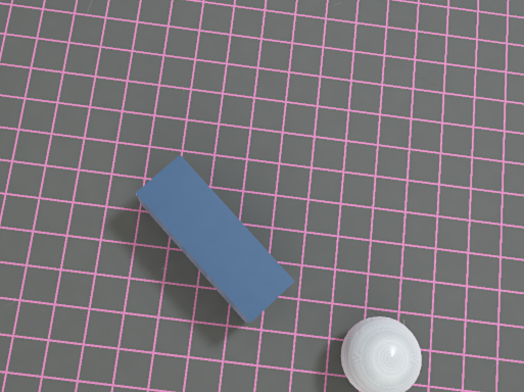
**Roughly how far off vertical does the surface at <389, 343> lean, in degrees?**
69

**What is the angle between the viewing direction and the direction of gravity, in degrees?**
11

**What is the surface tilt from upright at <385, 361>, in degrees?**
81

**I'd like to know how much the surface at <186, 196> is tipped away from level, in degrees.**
0

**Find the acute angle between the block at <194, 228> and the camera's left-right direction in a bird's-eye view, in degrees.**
47

